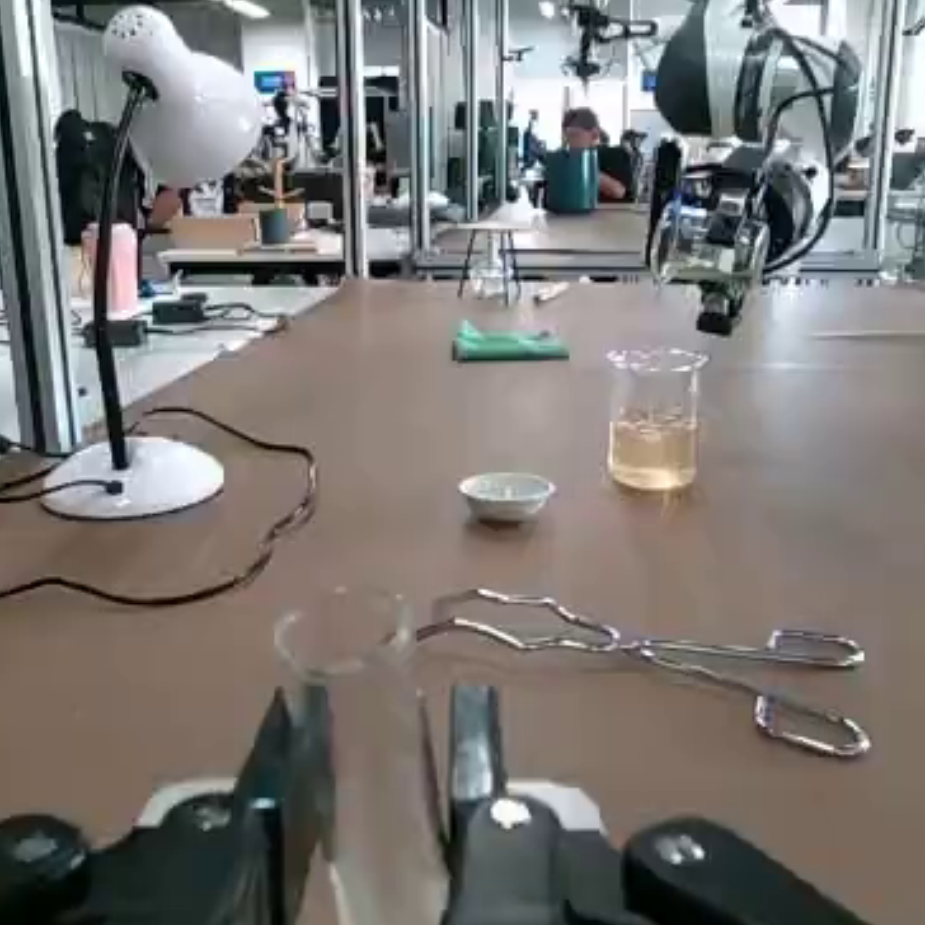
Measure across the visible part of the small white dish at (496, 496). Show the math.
Real size: about 5.8 cm
Edges: (466, 498), (550, 498)
Apparent size = 550 - 466 = 84 px
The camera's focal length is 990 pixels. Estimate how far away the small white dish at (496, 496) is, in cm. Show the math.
Distance from the camera = focal length * real size / apparent size = 990 * 5.8 / 84 = 68.4 cm
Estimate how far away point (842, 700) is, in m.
0.466
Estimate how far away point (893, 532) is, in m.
0.672
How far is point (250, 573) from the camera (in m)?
0.621
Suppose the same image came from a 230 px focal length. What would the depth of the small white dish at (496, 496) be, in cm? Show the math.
Distance from the camera = focal length * real size / apparent size = 230 * 5.8 / 84 = 15.9 cm
